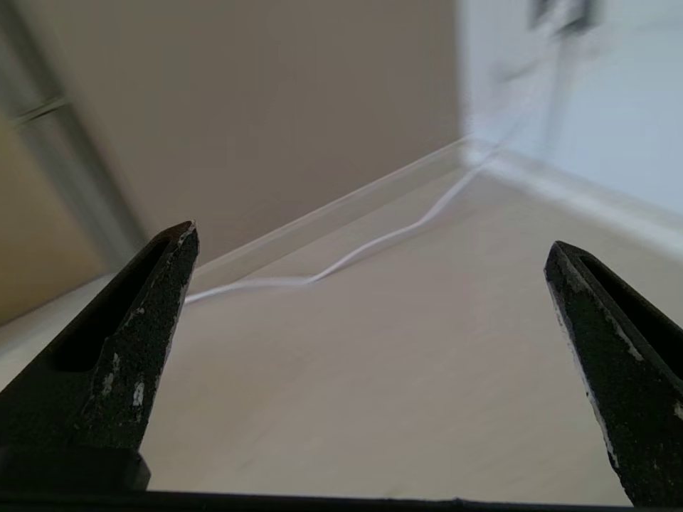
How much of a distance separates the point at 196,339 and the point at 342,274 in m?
0.22

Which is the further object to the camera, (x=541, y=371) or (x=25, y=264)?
(x=25, y=264)

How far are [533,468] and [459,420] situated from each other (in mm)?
75

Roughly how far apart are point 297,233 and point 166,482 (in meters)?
0.40

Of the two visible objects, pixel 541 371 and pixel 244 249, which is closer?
pixel 541 371

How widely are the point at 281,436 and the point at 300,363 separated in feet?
0.31

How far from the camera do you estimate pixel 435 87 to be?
31.10 inches

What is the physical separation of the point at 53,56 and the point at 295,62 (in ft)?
0.97

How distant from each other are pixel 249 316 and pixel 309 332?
0.317 ft

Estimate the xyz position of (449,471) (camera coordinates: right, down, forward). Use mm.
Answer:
(96, 194, 414)

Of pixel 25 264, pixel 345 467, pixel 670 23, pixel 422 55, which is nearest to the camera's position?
pixel 345 467

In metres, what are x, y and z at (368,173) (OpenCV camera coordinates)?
(0.045, -0.140, 0.794)

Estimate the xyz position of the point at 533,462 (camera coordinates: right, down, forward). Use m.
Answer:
(0.167, 0.181, 0.406)

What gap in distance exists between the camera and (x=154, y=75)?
1.865ft

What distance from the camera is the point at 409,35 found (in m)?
0.72

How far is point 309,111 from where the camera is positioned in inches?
27.21

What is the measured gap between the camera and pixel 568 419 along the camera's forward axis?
1.420ft

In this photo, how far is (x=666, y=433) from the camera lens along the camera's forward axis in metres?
0.07

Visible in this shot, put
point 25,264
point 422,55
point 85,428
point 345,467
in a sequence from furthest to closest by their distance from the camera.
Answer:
point 422,55 > point 25,264 > point 345,467 > point 85,428

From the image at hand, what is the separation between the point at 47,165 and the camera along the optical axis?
568mm

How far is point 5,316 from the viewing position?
0.65m

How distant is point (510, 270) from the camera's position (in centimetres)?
60.9

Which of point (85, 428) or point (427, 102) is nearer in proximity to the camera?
point (85, 428)
